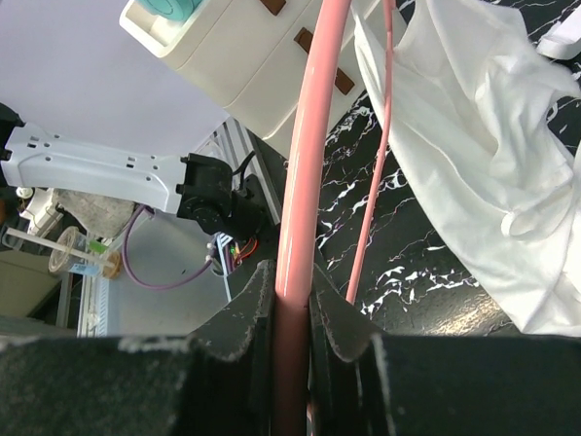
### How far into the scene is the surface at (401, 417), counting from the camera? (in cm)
~3.0 cm

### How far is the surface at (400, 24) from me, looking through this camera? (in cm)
~53.6 cm

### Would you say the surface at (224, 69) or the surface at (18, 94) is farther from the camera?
The surface at (18, 94)

